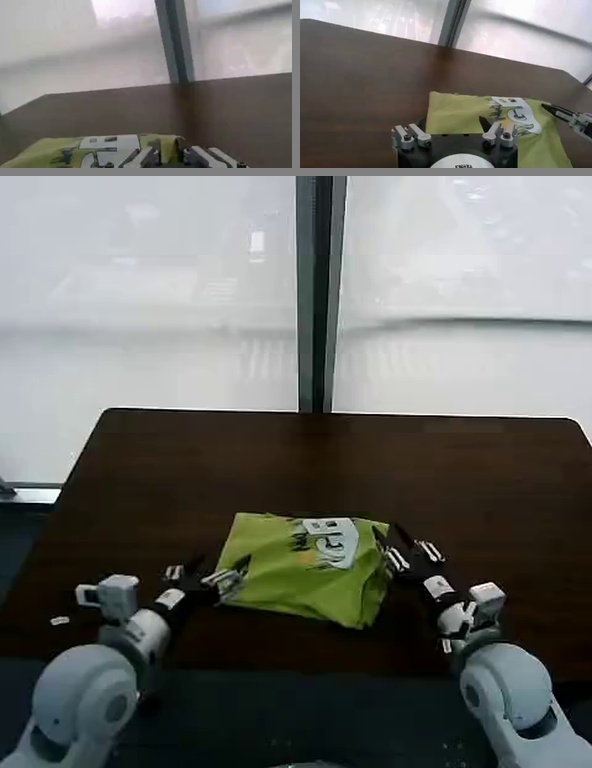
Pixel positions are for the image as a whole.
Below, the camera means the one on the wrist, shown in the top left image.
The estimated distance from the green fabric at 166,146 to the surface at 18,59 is 100 centimeters.
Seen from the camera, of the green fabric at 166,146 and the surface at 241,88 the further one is the surface at 241,88.
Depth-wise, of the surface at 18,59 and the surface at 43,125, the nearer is the surface at 43,125.
